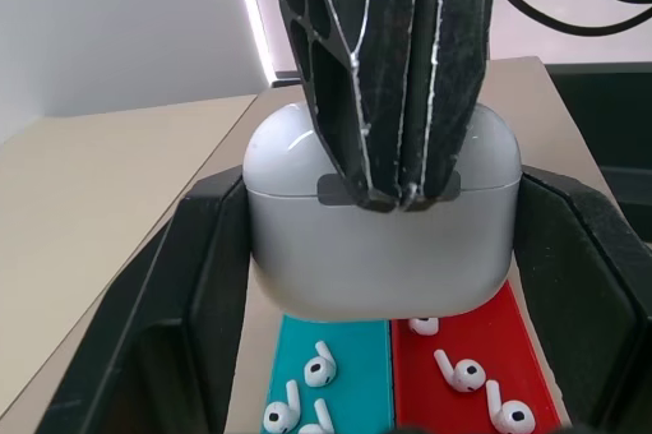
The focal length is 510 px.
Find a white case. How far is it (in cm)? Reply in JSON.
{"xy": [380, 231], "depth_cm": 8.8}
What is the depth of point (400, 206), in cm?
6.8
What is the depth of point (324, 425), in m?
0.25
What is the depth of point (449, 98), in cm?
6.6
